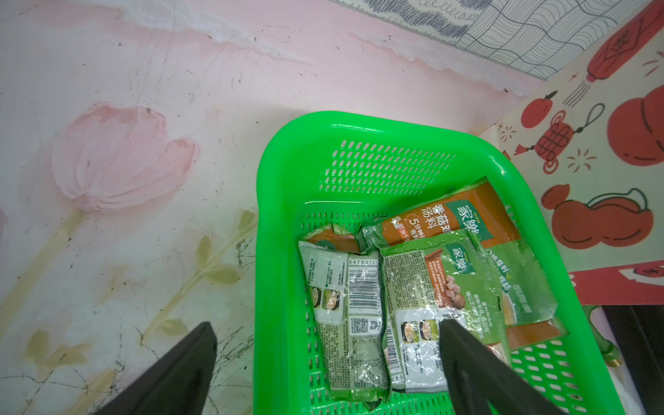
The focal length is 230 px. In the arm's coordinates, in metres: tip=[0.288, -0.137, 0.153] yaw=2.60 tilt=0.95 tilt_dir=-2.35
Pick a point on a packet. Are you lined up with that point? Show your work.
Packet: at (342, 274)
Spot straight below the gripper: (282, 326)
Error right in the image ≈ 0.048 m
Error up in the image ≈ 0.041 m
Image right, in the arm's axes = (cos(yaw), sin(yaw)) = (cos(2.60), sin(2.60)) = (-0.857, 0.516)
Image up, in the arm's axes = (-sin(yaw), cos(yaw)) = (-0.516, -0.857)
Move = error right × image right + error up × image up = 0.048 × (-0.857, 0.516) + 0.041 × (-0.516, -0.857) = (-0.062, -0.010) m
Goal = tip + move = (0.288, -0.137) + (-0.062, -0.010) = (0.226, -0.147) m
Distance to move = √((-0.062)² + (-0.010)²) = 0.063 m
Lined up (within 0.02 m)? 0.063 ≥ 0.02, so no
